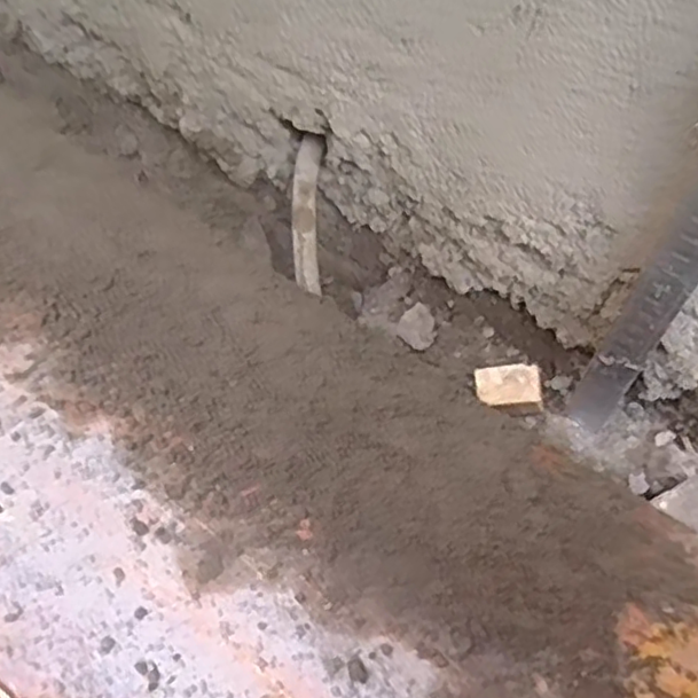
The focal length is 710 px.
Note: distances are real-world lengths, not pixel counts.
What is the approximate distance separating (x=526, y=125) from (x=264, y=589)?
33.8cm

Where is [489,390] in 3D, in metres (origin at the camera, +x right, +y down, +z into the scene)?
(0.125, 0.037, 0.632)

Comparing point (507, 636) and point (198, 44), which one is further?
point (198, 44)

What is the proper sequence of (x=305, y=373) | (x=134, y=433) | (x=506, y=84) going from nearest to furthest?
(x=506, y=84)
(x=134, y=433)
(x=305, y=373)

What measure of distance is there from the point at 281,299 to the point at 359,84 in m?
0.191

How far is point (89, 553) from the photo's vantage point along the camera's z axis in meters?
0.431

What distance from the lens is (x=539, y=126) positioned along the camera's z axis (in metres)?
0.459

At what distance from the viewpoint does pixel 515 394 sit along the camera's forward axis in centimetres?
62.3

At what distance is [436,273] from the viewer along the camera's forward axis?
2.154 ft

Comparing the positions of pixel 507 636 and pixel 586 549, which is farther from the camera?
pixel 586 549

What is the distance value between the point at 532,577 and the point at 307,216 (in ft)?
1.227

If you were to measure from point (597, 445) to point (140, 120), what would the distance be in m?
0.587

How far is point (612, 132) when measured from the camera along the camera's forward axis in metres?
0.428

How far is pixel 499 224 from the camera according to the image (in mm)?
551

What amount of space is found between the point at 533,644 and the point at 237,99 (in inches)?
19.61

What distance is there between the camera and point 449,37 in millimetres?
451

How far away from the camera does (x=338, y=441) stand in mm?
519

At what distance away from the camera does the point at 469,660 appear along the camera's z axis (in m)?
0.418

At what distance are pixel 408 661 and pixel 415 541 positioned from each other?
0.079 metres

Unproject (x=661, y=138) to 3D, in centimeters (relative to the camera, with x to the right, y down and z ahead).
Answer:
(18.1, -12.2, 41.1)

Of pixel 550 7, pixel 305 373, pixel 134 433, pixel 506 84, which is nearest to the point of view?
pixel 550 7

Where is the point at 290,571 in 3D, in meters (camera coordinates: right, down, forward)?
(-0.036, 0.139, 0.445)
